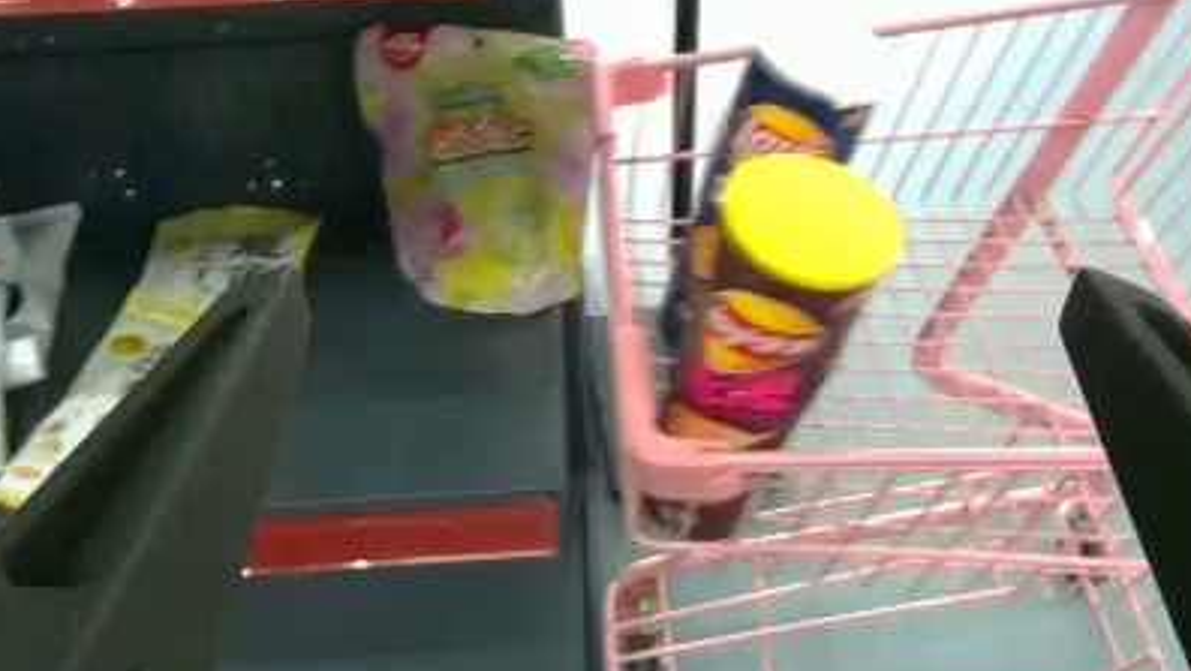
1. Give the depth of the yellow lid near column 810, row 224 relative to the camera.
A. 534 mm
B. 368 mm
B
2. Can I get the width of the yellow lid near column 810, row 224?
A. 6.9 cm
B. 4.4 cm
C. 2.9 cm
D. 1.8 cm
A
